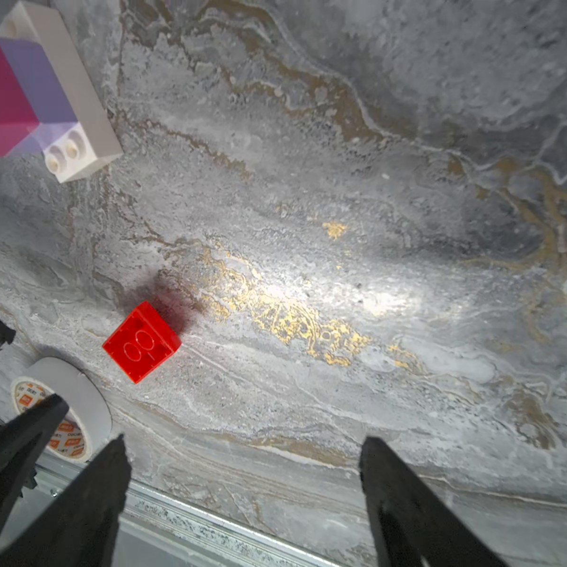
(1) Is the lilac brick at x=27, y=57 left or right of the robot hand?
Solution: Left for the lilac brick at x=27, y=57.
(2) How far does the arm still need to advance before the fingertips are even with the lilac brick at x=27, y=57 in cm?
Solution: 9 centimeters in the pointing direction.
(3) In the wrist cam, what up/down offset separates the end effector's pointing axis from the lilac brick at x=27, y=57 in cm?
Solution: 11 centimeters up.
